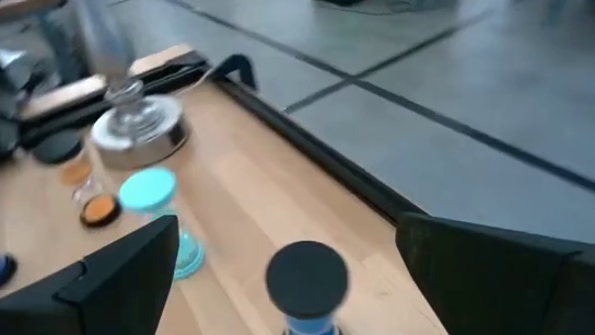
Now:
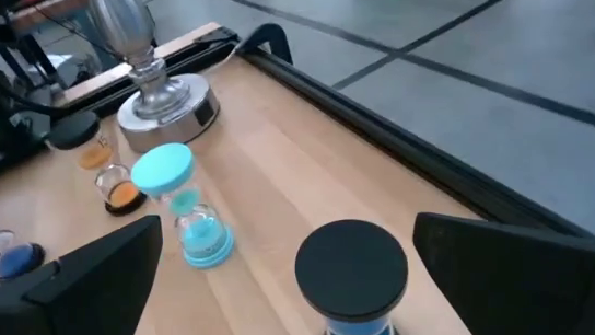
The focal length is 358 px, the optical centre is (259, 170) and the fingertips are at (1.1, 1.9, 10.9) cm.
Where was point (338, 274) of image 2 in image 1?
[300, 283]
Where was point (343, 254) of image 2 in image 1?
[305, 268]
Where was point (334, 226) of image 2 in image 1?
[296, 245]
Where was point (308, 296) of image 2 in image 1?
[276, 299]
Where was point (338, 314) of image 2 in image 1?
[298, 313]
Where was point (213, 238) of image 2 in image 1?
[187, 252]
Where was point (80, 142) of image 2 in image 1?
[62, 161]
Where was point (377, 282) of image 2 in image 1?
[329, 289]
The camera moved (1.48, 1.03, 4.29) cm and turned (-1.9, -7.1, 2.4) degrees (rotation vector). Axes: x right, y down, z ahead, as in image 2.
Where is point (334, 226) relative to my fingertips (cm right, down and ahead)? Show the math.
In image 1: (296, 245)
Lens distortion: small
Without the rotation = (296, 245) rotated by (1.9, 7.1, -2.4) degrees = (344, 232)
Shift in x = 344 − 334 = 10 px
Pixels from centre = 344 − 259 = 85 px
Depth = (focal length × move right − pixels from centre × move ahead) / shift = (358 × 1.48 − 85 × 4.29) / 10 = (529.84 − 364.65) / 10 = 165.19 / 10 = 16.5 cm
Right of the camera = (x − centre x) × depth / focal length = (334 − 259) × 16.5 / 358 = 3.5 cm
Down from the camera = (y − centre y) × depth / focal length = (226 − 170) × 16.5 / 358 = 2.6 cm
Offset = (right, down, depth) − fingertips = (3.5, 2.6, 16.5) − (1.1, 1.9, 10.9) = (2.4, 0.7, 5.6) cm
Would closing now pinch that exact spot? no
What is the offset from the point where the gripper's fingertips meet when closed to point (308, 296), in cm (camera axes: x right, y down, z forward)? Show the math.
In image 1: (276, 299)
Lens distortion: small
Without the rotation = (276, 299) rotated by (1.9, 7.1, -2.4) degrees = (326, 286)
Shift in x = 326 − 308 = 18 px
Pixels from centre = 326 − 259 = 67 px
Depth = (focal length × move right − pixels from centre × move ahead) / shift = (358 × 1.48 − 67 × 4.29) / 18 = (529.84 − 287.43) / 18 = 242.41 / 18 = 13.5 cm
Right of the camera = (x − centre x) × depth / focal length = (308 − 259) × 13.5 / 358 = 1.8 cm
Down from the camera = (y − centre y) × depth / focal length = (296 − 170) × 13.5 / 358 = 4.8 cm
Offset = (right, down, depth) − fingertips = (1.8, 4.8, 13.5) − (1.1, 1.9, 10.9) = (0.7, 2.9, 2.6) cm
Would closing now pinch that exact spot? no
